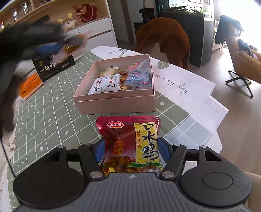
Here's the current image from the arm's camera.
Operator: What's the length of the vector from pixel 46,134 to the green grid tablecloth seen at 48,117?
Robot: 6.9 cm
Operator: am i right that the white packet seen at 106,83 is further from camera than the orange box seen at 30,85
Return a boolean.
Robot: false
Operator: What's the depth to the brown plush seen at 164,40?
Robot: 82.1 cm
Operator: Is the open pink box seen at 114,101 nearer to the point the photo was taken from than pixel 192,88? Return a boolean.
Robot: true
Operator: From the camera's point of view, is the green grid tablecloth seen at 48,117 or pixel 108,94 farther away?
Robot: the green grid tablecloth seen at 48,117
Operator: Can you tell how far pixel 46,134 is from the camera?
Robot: 29.9 cm
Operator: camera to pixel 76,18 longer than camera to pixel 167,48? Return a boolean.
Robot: true
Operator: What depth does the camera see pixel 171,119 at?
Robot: 27.2 cm
